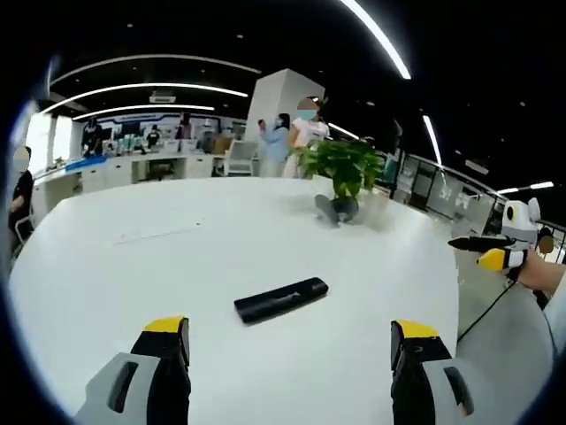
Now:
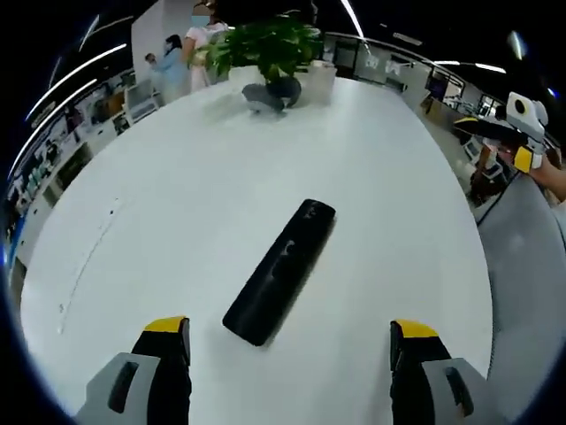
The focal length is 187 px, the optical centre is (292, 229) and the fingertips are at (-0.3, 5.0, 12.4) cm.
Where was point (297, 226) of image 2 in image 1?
[304, 288]
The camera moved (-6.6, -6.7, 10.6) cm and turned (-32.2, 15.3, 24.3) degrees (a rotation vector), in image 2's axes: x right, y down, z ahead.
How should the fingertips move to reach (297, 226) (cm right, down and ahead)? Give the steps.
Match in image 1: (304, 288)
Lens distortion: small
With the camera's turn undone = (304, 288) rotated by (32.2, -15.3, -24.3) degrees = (255, 183)
Shift in y = 183 − 226 = -43 px
Pixels from centre = 183 − 229 = -46 px
Depth = (focal length × move down − pixels from centre × move ahead) / shift = (187 × (-6.7) − (-46) × 10.6) / (-43) = (-1252.9 − (-487.6)) / (-43) = -765.3 / (-43) = 17.8 cm
Right of the camera = (x − centre x) × depth / focal length = (297 − 292) × 17.8 / 187 = 0.5 cm
Down from the camera = (y − centre y) × depth / focal length = (226 − 229) × 17.8 / 187 = -0.3 cm
Offset = (right, down, depth) − fingertips = (0.5, -0.3, 17.8) − (-0.3, 5.0, 12.4) = (0.8, -5.3, 5.4) cm
If I closed now, would that point be between the fingertips? no
